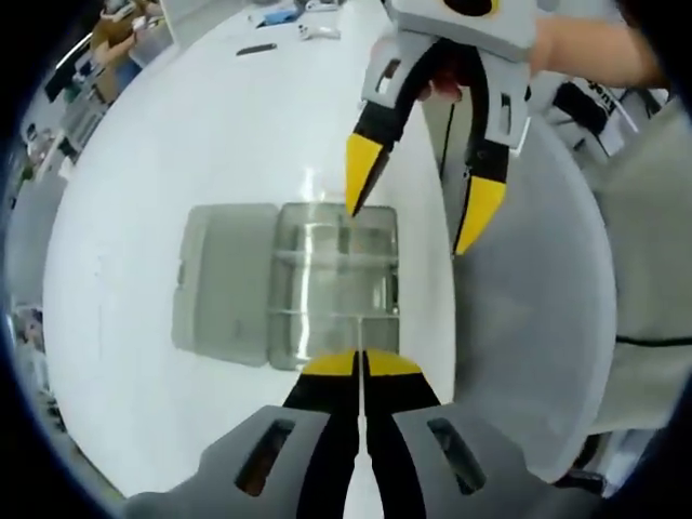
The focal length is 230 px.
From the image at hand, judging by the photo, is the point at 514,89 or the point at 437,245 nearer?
the point at 514,89

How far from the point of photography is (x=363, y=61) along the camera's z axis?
1.281 ft

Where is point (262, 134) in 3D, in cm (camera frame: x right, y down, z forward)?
(-14.6, -18.2, 30.2)

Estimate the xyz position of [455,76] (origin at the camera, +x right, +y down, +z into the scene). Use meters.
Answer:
(0.069, -0.121, 0.112)

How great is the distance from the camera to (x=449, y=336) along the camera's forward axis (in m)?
0.24

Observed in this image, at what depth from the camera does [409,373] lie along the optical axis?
0.08 metres

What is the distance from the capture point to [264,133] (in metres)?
0.30

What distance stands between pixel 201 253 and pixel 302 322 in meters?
0.14

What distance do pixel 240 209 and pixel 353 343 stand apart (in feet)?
0.62

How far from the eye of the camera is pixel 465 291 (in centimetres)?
27.6

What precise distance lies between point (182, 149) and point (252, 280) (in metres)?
0.30

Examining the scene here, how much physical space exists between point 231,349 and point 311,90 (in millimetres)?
425

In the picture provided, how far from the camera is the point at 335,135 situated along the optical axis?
0.31 meters

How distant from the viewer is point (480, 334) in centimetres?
24.3

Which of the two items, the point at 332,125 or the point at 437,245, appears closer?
the point at 437,245

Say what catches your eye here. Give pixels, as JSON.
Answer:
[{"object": "white table", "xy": [162, 141]}, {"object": "clear plastic compartment box", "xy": [373, 234]}]

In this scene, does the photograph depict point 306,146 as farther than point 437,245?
Yes

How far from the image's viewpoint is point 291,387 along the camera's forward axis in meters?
0.21
